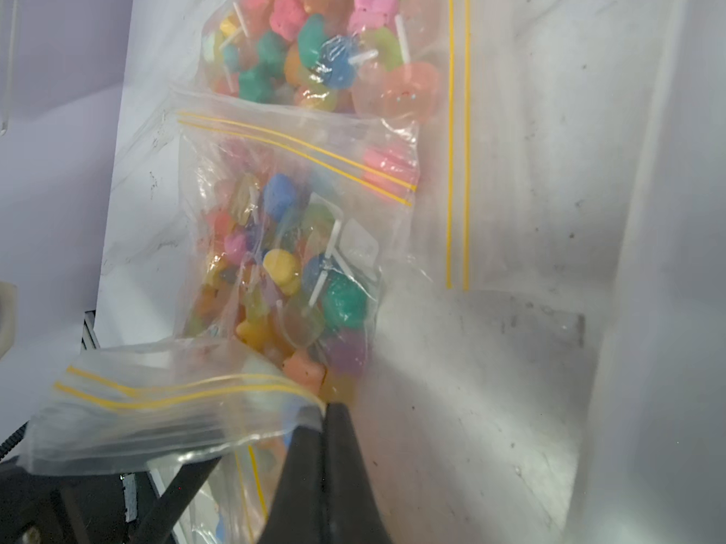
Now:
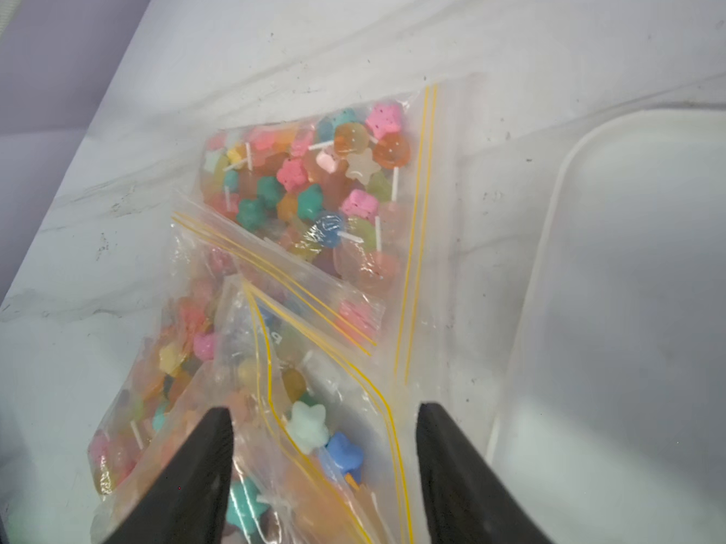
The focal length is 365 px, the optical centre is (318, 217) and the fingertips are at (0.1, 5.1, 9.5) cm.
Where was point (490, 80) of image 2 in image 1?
out of view
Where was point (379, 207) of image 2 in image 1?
[399, 2]
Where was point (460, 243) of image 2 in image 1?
[532, 2]
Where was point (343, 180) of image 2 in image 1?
out of view
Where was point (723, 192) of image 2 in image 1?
out of view
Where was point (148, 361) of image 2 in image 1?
[194, 277]
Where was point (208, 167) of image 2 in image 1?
[208, 54]
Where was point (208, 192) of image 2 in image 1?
[213, 82]
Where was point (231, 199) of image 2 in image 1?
[233, 78]
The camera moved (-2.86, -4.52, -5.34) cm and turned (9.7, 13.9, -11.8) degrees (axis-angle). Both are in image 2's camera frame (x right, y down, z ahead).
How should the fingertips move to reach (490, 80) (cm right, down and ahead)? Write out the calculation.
Same point in image 1: out of view, so can't triangulate
Depth by eye ≈ 21.6 cm
Right of the camera ≈ 10.2 cm
Down from the camera ≈ -7.6 cm
Offset = (right, down, depth) - fingertips = (10.2, -7.6, 21.6) - (0.1, 5.1, 9.5) = (10.1, -12.7, 12.1) cm
Between the fingers? no
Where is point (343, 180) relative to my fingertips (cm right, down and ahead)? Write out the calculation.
Same point in image 1: out of view, so can't triangulate
Depth by eye ≈ 23.2 cm
Right of the camera ≈ 1.6 cm
Down from the camera ≈ -2.2 cm
Offset = (right, down, depth) - fingertips = (1.6, -2.2, 23.2) - (0.1, 5.1, 9.5) = (1.5, -7.3, 13.7) cm
Between the fingers? no
